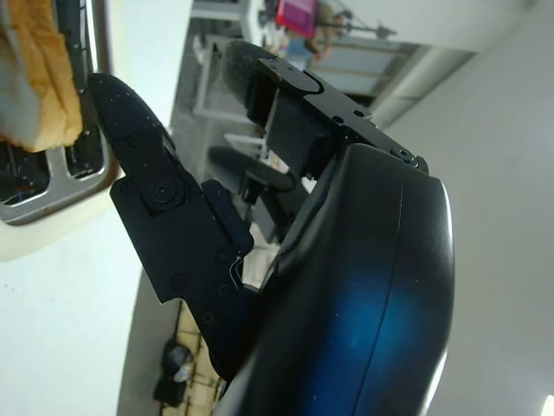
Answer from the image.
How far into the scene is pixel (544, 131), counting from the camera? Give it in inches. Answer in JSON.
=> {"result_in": 76.6}
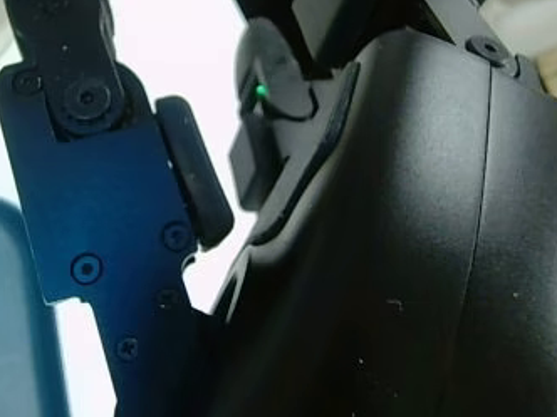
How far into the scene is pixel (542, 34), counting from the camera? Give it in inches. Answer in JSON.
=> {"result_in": 121.1}
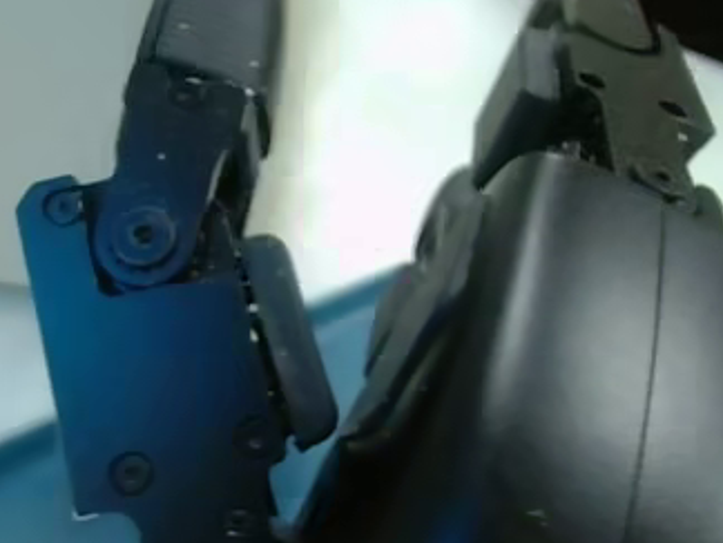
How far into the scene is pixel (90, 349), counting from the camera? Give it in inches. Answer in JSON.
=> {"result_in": 2.8}
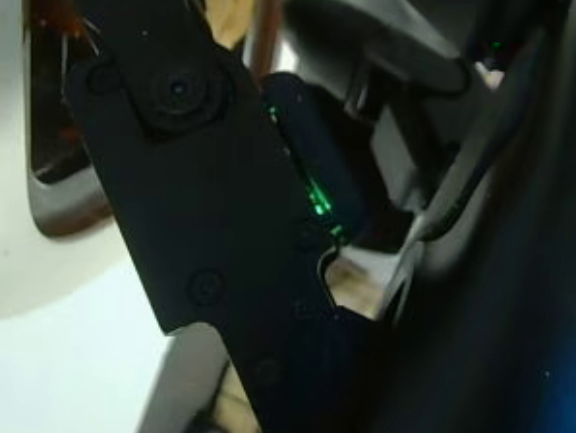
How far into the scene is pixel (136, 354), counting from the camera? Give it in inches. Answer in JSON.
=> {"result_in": 22.7}
